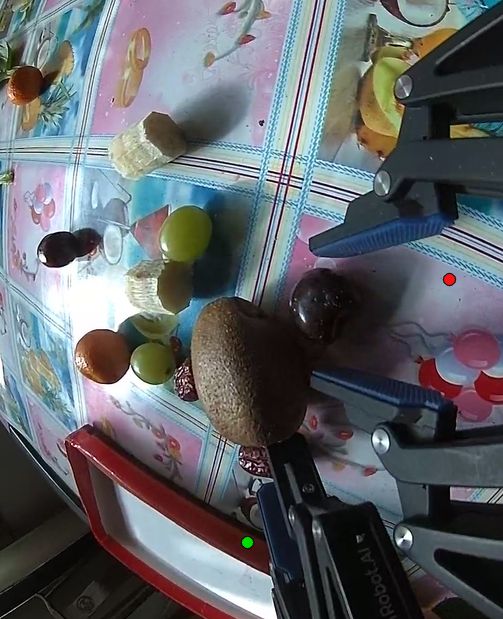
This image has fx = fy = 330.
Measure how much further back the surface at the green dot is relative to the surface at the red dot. 72 millimetres
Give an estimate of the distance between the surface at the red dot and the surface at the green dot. 194 millimetres
